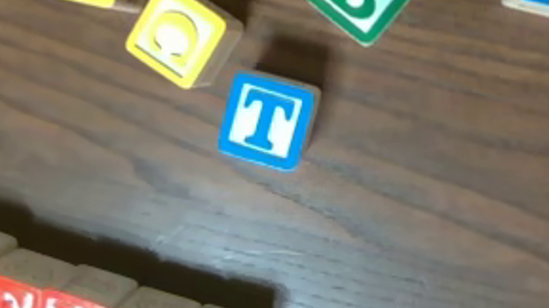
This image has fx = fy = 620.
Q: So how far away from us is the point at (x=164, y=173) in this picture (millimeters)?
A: The camera sees the point at (x=164, y=173) at a depth of 265 mm.
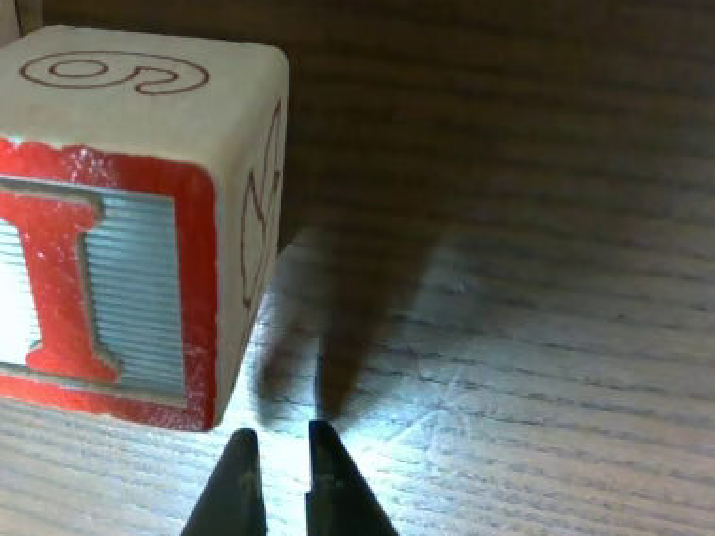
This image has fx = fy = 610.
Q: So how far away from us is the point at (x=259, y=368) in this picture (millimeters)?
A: The camera sees the point at (x=259, y=368) at a depth of 94 mm.
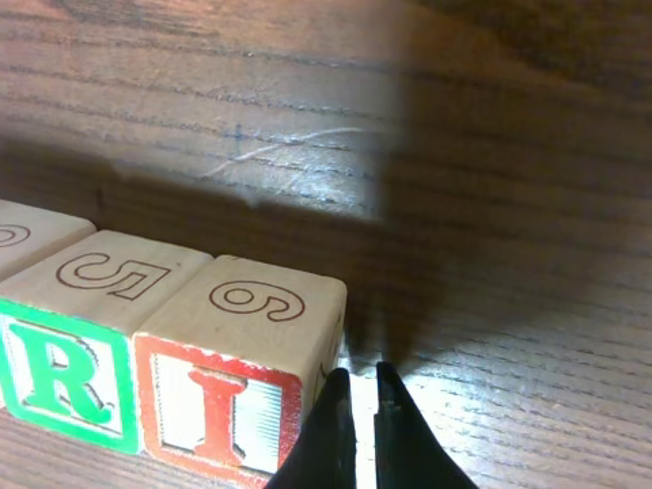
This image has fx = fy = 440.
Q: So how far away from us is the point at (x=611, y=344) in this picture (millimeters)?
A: The camera sees the point at (x=611, y=344) at a depth of 83 mm.
